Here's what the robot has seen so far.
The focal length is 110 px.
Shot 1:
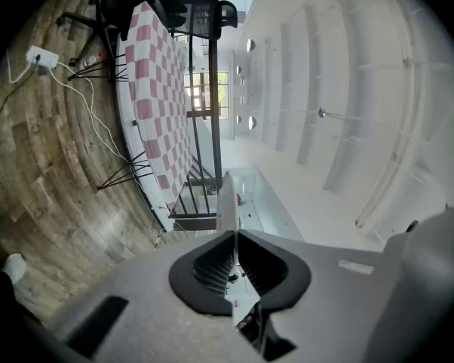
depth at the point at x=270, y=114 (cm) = 482
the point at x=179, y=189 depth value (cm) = 78
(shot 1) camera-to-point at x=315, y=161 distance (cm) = 298
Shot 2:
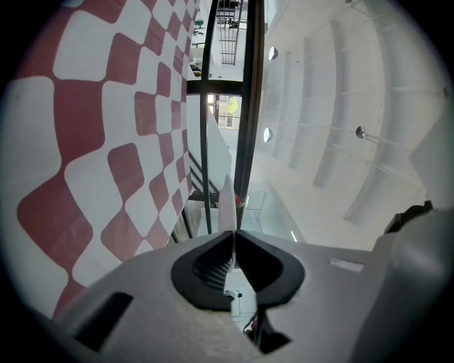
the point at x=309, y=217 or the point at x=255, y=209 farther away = point at x=255, y=209
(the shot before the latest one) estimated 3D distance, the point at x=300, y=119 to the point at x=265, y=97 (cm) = 244
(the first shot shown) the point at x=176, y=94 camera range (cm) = 67
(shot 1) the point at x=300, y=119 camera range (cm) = 327
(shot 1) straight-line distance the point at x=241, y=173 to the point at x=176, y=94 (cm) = 394
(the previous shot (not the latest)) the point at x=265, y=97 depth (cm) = 457
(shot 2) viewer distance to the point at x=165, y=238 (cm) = 27
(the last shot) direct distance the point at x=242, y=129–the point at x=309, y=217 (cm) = 258
